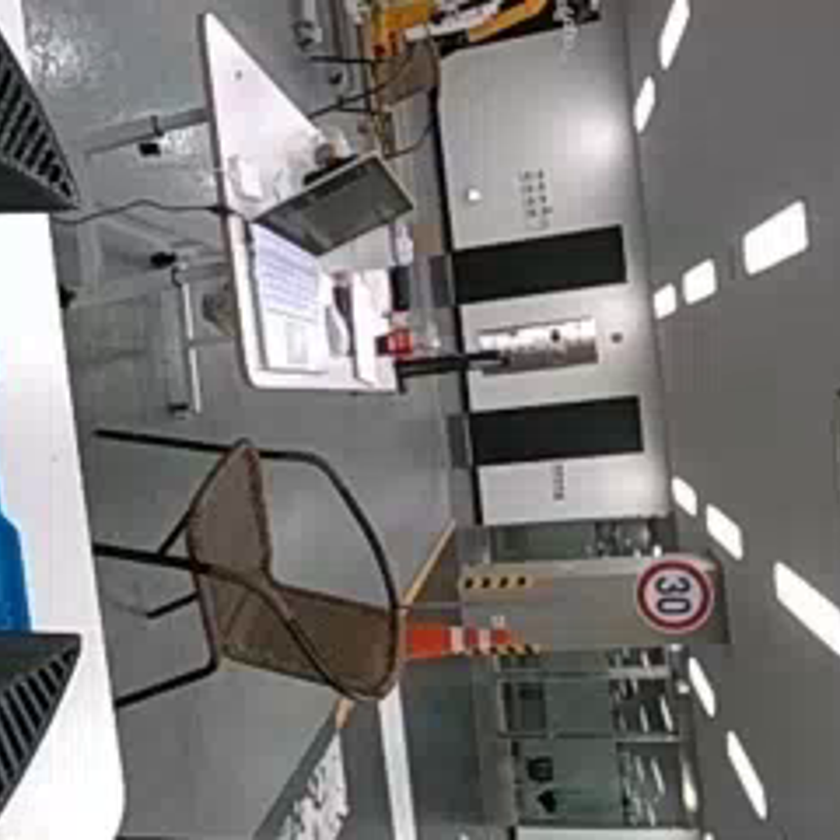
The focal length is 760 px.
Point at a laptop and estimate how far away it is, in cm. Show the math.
Pixel: (355, 201)
Edge pixels: (262, 343), (363, 158)
Span in pixels = √((363 - 262)² + (343 - 158)²) = 211 px
Physical span ≈ 33.7 cm
Depth = focal length · physical span / span in pixels = 760 · 33.7 / 211 = 121.4 cm
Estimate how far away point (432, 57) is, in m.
4.54
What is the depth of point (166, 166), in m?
2.57
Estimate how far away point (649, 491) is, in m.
9.51
